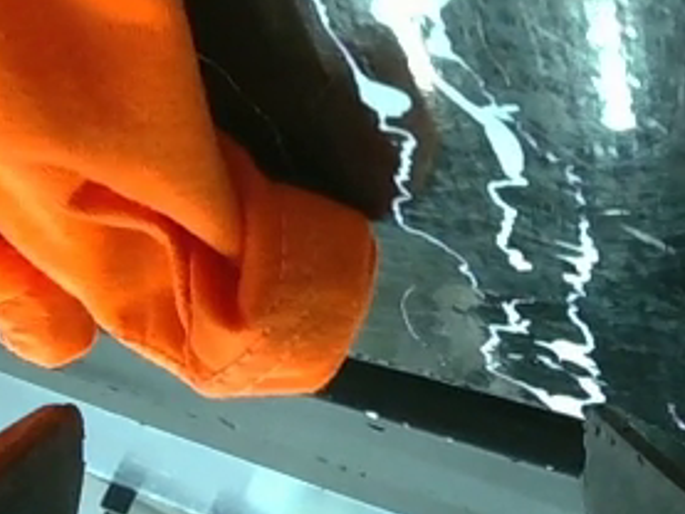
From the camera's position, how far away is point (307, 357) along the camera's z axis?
5.62 inches

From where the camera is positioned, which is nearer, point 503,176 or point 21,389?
point 503,176

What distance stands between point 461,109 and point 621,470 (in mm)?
52

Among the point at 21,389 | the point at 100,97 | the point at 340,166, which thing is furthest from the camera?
the point at 21,389

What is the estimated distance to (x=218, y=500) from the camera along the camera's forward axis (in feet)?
2.04

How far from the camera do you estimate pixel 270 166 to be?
0.15 metres

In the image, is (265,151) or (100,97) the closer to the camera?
(100,97)

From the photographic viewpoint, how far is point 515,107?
0.358 ft

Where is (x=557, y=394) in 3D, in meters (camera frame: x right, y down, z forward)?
(0.042, 0.027, 0.189)

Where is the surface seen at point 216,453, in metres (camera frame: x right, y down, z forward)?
(-0.055, 0.086, 0.418)

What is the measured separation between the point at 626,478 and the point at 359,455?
0.604 ft

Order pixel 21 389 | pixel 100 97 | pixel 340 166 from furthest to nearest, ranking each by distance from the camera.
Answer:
pixel 21 389, pixel 340 166, pixel 100 97

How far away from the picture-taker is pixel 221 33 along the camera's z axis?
12.0 centimetres

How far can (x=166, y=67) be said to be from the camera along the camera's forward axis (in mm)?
110

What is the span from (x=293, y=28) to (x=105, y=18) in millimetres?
21

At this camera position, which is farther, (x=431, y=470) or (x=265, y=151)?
(x=431, y=470)

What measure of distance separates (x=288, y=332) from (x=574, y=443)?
11.3cm

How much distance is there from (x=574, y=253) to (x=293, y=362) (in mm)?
43

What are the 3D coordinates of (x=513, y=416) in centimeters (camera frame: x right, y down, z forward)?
(4.2, 3.9, 23.6)

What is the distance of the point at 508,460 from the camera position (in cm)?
24.3

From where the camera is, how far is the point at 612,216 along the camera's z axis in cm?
12.1

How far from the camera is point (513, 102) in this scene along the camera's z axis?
10.8 cm

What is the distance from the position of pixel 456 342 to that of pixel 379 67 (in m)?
0.08
